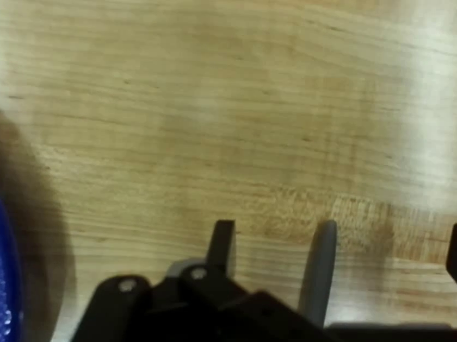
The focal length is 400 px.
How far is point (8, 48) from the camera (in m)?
0.17
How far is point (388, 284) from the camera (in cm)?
19.2
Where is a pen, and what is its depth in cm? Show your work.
Pixel: (321, 271)
Edges: (305, 269), (333, 274)
Size in pixels = sqrt((333 - 305)^2 + (274 - 269)^2) = 28 px
Actual size ≈ 1.3 cm
Distance = focal length * actual size / size in pixels = 400 * 1.3 / 28 = 18.6 cm
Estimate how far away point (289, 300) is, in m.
0.19
